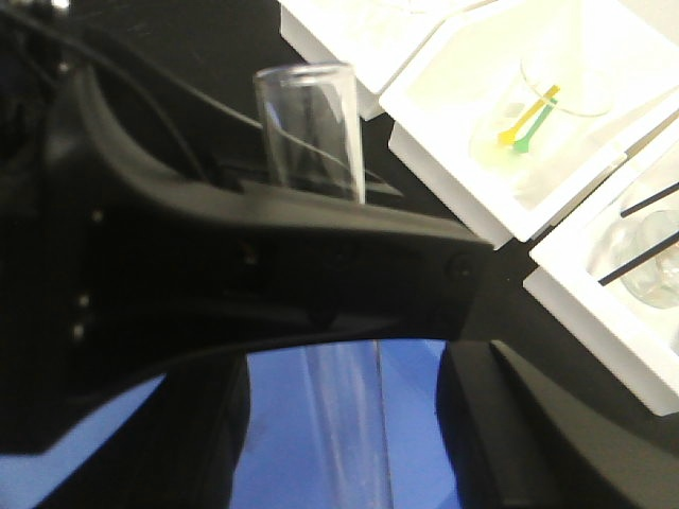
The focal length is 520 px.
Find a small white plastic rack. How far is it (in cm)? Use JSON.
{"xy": [460, 71], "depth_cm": 45.4}
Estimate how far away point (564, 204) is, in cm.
35.4
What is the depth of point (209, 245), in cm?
7.3
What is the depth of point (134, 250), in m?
0.07
